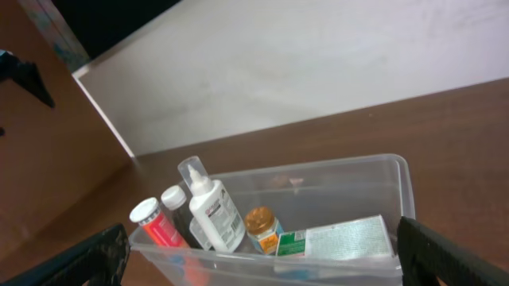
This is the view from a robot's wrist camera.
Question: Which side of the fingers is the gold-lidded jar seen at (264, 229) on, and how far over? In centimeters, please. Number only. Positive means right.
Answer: +1.4

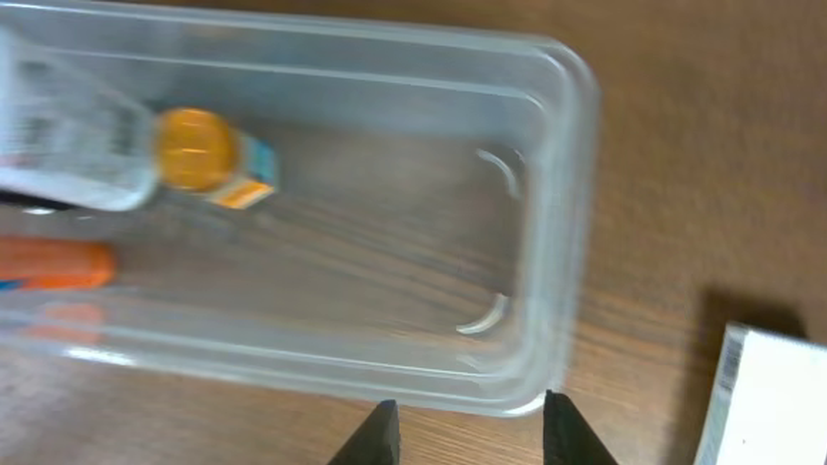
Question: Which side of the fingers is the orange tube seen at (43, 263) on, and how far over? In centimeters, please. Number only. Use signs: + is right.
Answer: -20.7

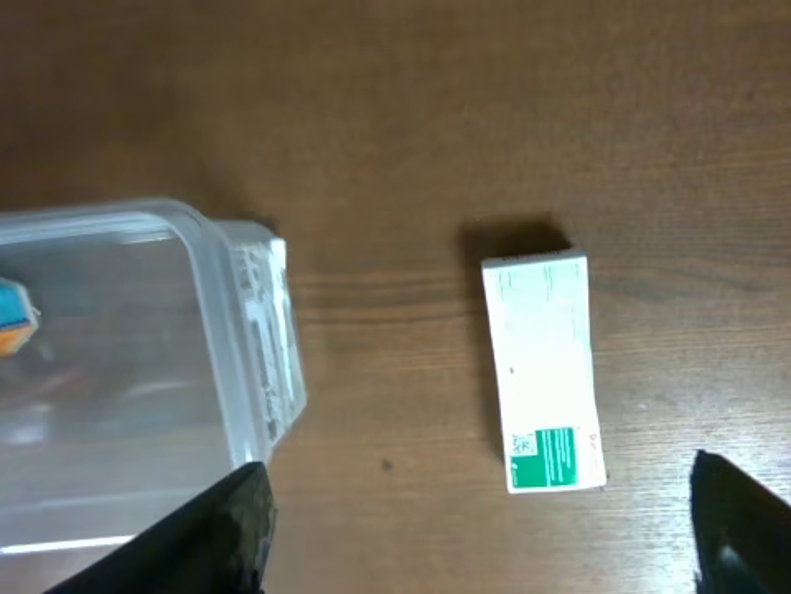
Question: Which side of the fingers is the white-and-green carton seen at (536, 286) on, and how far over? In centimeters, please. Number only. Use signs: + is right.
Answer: +3.6

